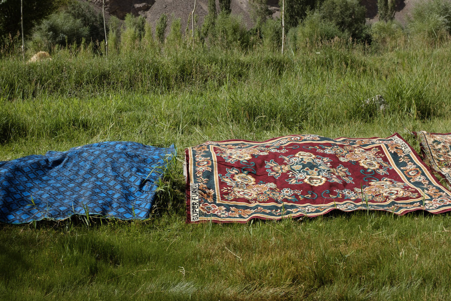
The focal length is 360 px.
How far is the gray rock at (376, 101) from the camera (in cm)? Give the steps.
Edges: (367, 98), (388, 108)
True size ≈ 30.1 cm
Apparent size = √((388 − 367)² + (108 − 98)²) = 23 px
Distance from the camera = focal length × true size ÷ apparent size = 360 × 30.1 ÷ 23 = 471.1 cm
